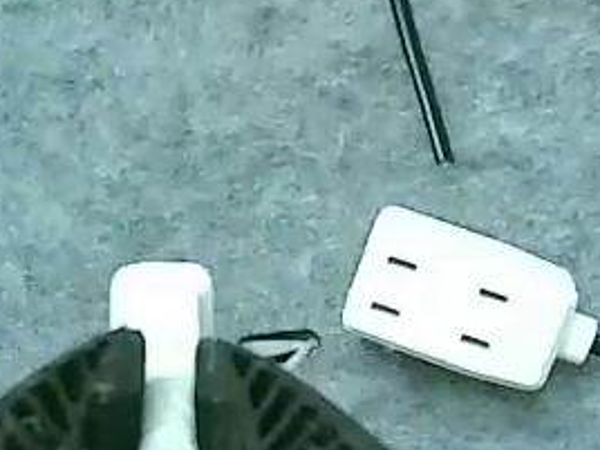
Prompt: If the only one of the white outlet block at pixel x=464, y=301 and the small white plug at pixel x=162, y=301 left unmoved is the one nearest the lens, is the white outlet block at pixel x=464, y=301 left unmoved?
Response: no

Prompt: Which of the image's two halves, left or right, should you print if you want the small white plug at pixel x=162, y=301 in the print?
Response: left

